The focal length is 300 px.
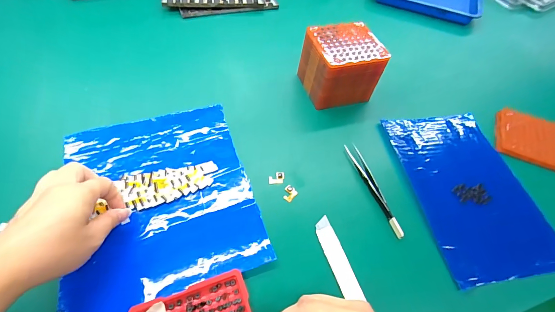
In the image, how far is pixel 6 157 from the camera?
0.36 metres

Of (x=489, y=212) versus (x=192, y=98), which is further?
(x=192, y=98)

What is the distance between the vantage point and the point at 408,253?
0.32 m

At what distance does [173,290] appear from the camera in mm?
279

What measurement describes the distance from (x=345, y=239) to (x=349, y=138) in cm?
14.4

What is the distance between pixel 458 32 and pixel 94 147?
656mm

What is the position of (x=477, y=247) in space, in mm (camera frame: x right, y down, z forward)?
(217, 99, 331)

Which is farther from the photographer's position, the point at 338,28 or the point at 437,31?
the point at 437,31

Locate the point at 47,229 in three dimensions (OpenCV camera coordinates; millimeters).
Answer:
(-169, 54, 224)

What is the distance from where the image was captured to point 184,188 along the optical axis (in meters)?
0.34

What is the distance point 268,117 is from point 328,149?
9.5 centimetres

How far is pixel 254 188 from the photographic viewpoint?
1.153 ft

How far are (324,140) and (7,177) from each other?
1.227 ft

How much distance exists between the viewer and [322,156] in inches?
15.32

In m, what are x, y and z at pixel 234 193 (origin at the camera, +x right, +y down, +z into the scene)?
(-0.049, 0.043, 0.346)

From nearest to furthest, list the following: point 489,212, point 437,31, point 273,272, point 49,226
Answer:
point 49,226, point 273,272, point 489,212, point 437,31

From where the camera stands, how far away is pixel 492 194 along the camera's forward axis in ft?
1.19

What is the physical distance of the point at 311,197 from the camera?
34.7cm

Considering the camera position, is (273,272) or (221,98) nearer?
(273,272)

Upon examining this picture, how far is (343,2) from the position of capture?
62.2cm

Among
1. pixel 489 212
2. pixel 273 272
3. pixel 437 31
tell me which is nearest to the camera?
pixel 273 272

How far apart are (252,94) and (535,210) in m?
0.38

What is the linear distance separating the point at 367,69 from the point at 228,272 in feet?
0.97
